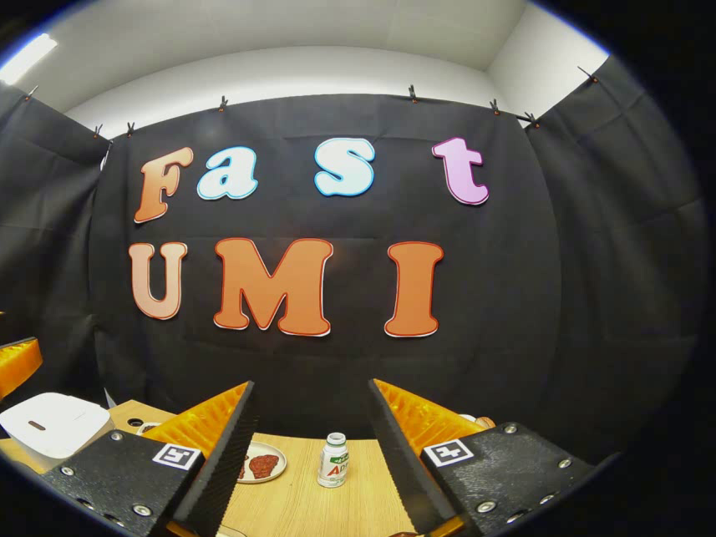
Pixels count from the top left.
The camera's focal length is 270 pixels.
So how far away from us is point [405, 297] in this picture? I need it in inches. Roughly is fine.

30 inches

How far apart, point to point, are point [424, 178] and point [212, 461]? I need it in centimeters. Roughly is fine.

88 centimeters

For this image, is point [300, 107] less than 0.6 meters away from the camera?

no

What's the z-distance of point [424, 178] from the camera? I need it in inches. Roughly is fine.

31 inches

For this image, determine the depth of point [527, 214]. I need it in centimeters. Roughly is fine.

80 centimeters

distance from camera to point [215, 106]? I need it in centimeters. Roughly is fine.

84 centimeters

